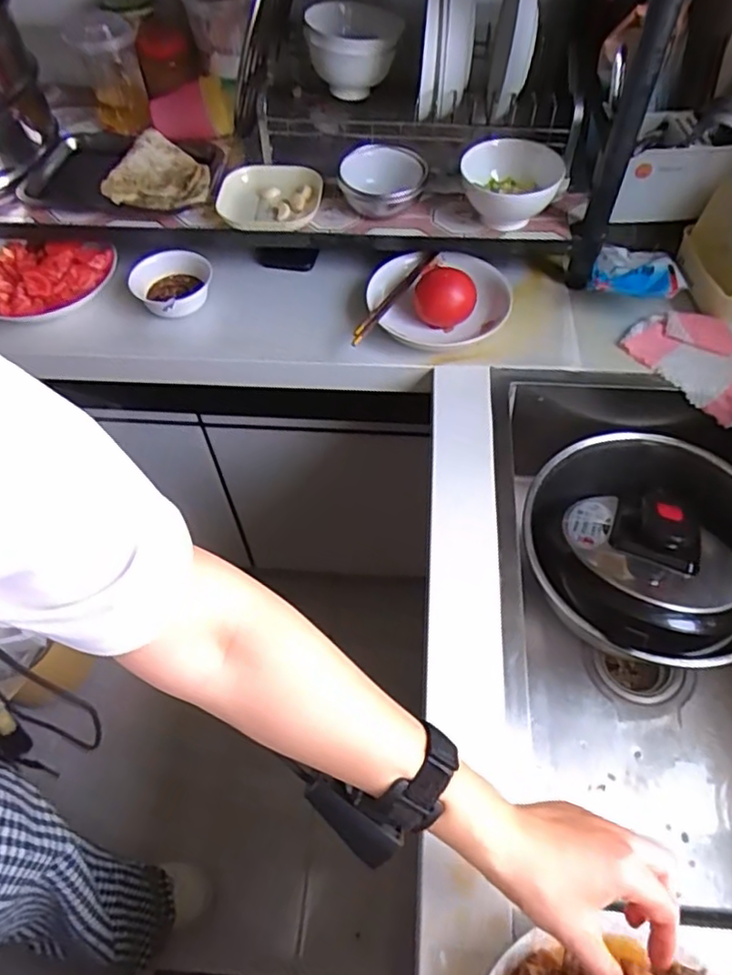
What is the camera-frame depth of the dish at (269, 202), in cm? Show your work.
Opposite edges: (216, 198), (322, 198)
Actual size parallel to the image plane ≈ 14.1 cm
Size in pixels = 322 - 216 = 106 px
Focal length ≈ 630 px
Depth = focal length × actual size / size in pixels = 630 × 14.1 / 106 = 83.8 cm
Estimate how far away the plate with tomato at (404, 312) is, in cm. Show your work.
Opposite edges: (365, 301), (512, 301)
Actual size parallel to the image plane ≈ 19.1 cm
Size in pixels = 512 - 365 = 147 px
Depth = focal length × actual size / size in pixels = 630 × 19.1 / 147 = 81.9 cm
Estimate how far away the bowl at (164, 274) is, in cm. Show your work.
Opposite edges: (127, 282), (211, 282)
Actual size parallel to the image plane ≈ 11.4 cm
Size in pixels = 211 - 127 = 84 px
Depth = focal length × actual size / size in pixels = 630 × 11.4 / 84 = 85.5 cm
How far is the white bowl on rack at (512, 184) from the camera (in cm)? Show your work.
Opposite edges: (459, 173), (566, 173)
Actual size parallel to the image plane ≈ 13.5 cm
Size in pixels = 566 - 459 = 107 px
Depth = focal length × actual size / size in pixels = 630 × 13.5 / 107 = 79.5 cm
